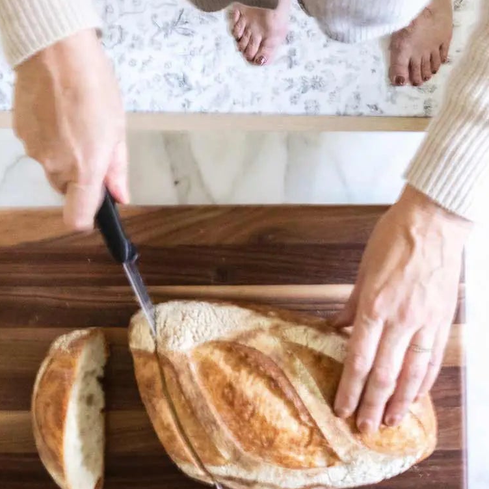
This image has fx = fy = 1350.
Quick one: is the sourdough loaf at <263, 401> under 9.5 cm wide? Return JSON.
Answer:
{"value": false}
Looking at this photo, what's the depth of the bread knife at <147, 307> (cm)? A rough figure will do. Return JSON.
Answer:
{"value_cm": 107}
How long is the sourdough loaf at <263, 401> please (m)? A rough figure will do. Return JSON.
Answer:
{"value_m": 0.24}
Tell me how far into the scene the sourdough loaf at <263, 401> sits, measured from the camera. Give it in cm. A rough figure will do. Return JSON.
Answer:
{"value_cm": 104}
